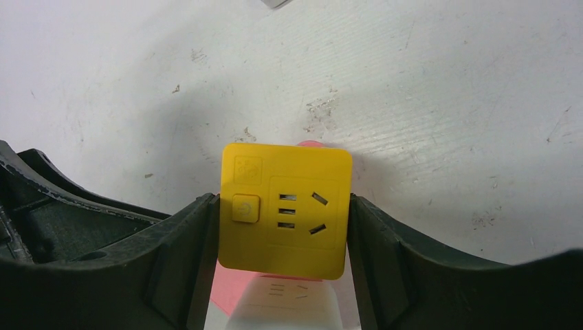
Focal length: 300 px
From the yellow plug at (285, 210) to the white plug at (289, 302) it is 6.1 cm.
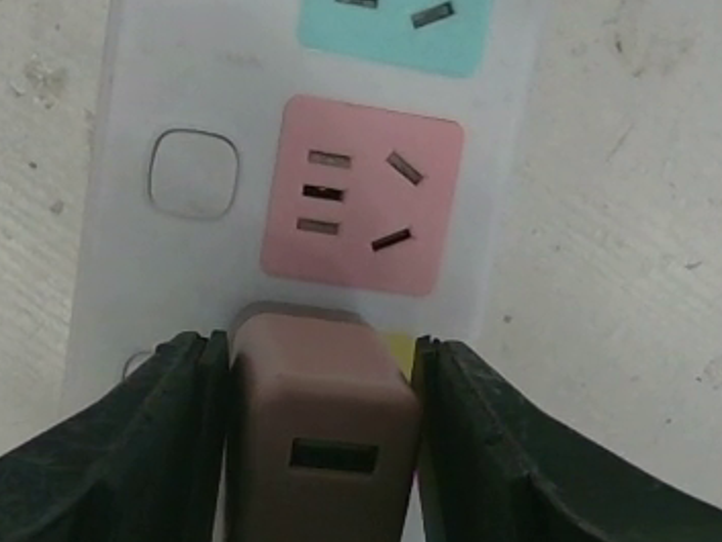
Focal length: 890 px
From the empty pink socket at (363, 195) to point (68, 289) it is 7.0 cm.
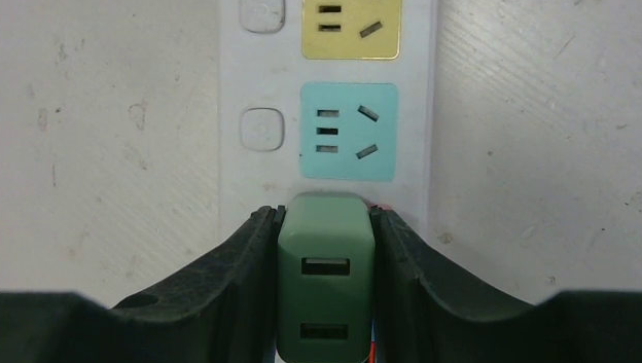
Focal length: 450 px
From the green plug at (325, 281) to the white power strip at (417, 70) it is 8.0 cm.
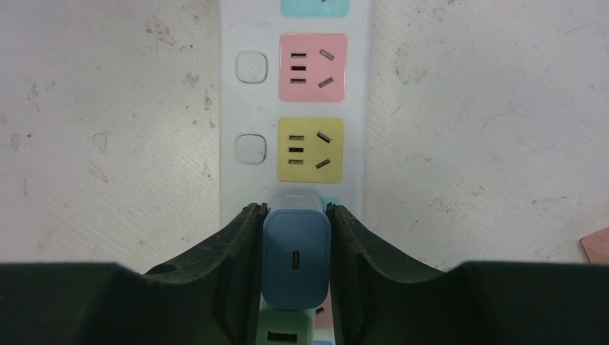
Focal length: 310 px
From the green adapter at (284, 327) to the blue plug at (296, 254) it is 3.3 cm.
